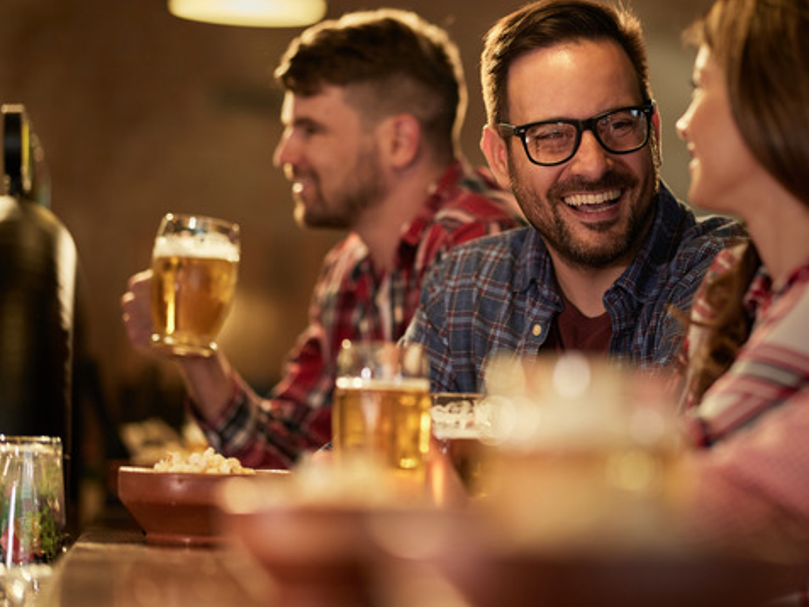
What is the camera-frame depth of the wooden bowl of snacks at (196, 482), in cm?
195.5
